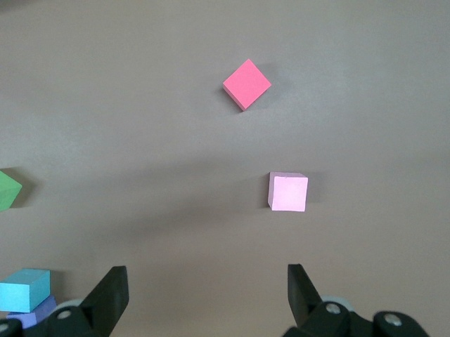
Does a 10 cm opening suffice to grasp the pink block seen at (247, 83) across its width? Return a boolean. -> true
Is it the pink block seen at (247, 83) or the green cube that's closer to the camera? -> the pink block
The pink block seen at (247, 83) from the purple block seen at (29, 319), distance? -> 61.7 cm
